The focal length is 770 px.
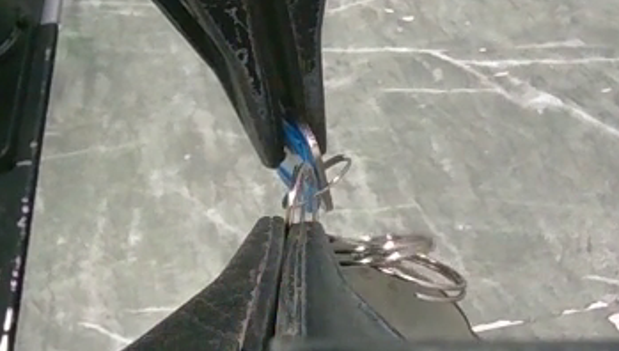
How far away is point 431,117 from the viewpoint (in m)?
0.383

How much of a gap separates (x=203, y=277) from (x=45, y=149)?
0.130 metres

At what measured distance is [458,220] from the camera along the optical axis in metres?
0.344

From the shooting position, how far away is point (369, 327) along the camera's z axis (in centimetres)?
9.2

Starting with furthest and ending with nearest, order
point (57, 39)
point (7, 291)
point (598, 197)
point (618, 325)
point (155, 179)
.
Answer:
point (57, 39) → point (155, 179) → point (7, 291) → point (598, 197) → point (618, 325)

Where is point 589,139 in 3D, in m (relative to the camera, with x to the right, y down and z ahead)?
(0.132, -0.017, 0.359)

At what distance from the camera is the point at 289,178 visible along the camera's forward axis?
0.197m

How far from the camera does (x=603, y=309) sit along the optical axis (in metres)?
0.308

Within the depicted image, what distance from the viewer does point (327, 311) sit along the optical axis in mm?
96

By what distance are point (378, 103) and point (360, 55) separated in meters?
0.038

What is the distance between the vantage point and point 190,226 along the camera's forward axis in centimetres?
36.8

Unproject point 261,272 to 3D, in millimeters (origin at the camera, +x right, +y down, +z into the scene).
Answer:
(-7, 14, 112)

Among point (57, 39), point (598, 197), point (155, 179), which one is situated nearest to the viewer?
point (598, 197)

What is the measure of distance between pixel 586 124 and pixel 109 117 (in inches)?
9.81

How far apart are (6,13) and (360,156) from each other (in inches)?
9.12

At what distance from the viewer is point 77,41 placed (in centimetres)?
46.9

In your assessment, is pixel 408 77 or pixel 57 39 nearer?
pixel 408 77

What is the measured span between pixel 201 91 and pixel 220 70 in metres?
0.233

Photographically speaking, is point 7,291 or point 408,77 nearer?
point 7,291

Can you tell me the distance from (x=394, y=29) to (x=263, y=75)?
266 mm

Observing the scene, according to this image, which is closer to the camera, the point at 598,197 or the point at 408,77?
the point at 598,197

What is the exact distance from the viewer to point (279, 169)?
199 millimetres

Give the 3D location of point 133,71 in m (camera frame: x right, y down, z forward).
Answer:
(-0.101, -0.060, 0.443)
